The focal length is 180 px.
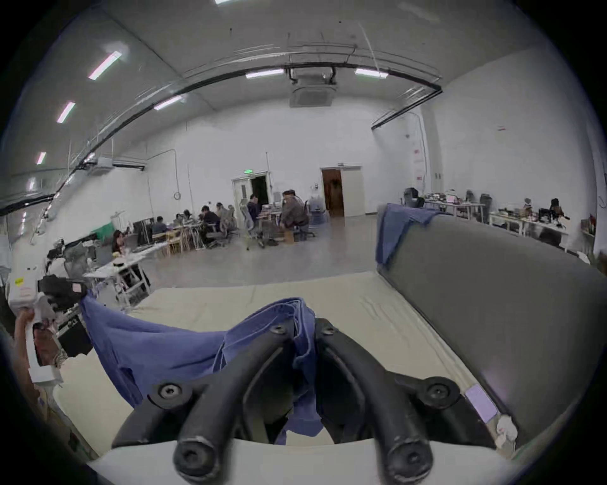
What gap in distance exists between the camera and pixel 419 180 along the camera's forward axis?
634.2 cm

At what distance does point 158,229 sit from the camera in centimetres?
422.6

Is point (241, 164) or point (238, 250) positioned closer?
point (238, 250)

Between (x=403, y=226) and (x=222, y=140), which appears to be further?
(x=222, y=140)

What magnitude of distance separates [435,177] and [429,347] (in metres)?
7.549

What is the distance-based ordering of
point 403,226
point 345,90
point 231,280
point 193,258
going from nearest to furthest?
1. point 403,226
2. point 231,280
3. point 193,258
4. point 345,90

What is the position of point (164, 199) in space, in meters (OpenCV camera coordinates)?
(-6.325, -1.998, 6.476)

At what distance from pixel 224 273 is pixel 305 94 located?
395.5cm

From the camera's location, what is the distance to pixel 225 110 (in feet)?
18.874

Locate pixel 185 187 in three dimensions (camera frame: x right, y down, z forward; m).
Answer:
(-5.113, -2.383, 6.463)

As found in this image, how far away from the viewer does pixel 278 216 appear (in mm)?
4554

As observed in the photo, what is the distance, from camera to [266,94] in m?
5.349

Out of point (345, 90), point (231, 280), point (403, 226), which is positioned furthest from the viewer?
point (345, 90)

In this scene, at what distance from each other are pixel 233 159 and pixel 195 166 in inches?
68.23

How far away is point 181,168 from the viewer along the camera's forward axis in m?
6.224

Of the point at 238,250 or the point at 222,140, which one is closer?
the point at 238,250

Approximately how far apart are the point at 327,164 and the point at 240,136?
3.700 m

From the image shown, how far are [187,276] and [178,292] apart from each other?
1.986 m

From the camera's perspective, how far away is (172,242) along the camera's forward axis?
4.392 meters

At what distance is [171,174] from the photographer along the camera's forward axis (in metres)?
6.238

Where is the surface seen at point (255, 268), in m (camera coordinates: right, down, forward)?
(-0.825, 0.444, 3.039)

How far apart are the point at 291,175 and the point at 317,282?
243.23 inches

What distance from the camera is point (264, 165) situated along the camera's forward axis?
6533 mm
